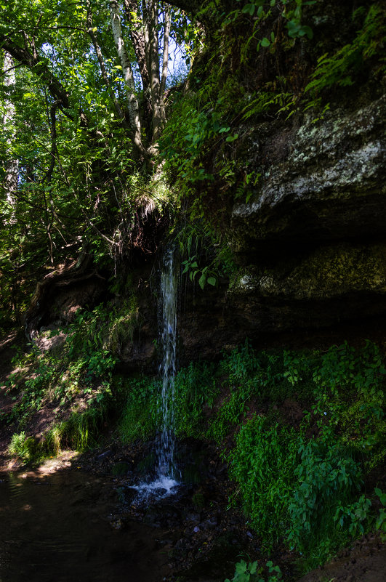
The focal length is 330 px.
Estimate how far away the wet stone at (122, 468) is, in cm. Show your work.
Edges: (111, 468), (130, 468)
Actual size ≈ 31.6 cm
Size in pixels = 130 - 111 = 19 px
Depth = focal length · actual size / size in pixels = 330 · 31.6 / 19 = 548.8 cm
